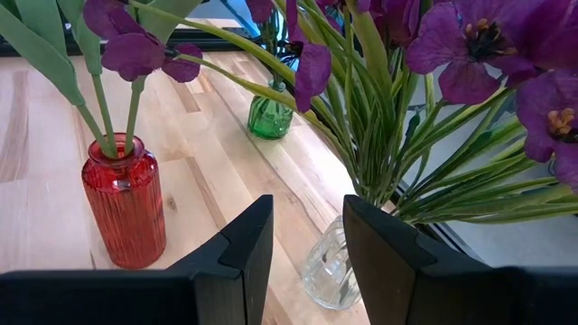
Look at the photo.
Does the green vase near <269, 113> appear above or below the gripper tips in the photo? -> above
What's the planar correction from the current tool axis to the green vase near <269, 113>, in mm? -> left 38 millimetres, down 33 millimetres
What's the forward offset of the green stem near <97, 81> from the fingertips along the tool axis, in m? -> 0.097 metres
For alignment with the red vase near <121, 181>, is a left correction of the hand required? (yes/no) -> yes
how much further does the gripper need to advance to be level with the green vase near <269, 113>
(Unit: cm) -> 33.9 centimetres
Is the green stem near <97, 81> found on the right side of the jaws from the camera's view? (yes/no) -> no
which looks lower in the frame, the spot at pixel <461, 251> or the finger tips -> the spot at pixel <461, 251>
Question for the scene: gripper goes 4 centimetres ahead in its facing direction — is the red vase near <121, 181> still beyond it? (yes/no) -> yes
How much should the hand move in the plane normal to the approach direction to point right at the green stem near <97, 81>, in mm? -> left 134 millimetres, up 37 millimetres
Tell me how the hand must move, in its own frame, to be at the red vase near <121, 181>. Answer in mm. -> left 132 millimetres, down 34 millimetres, forward 98 millimetres
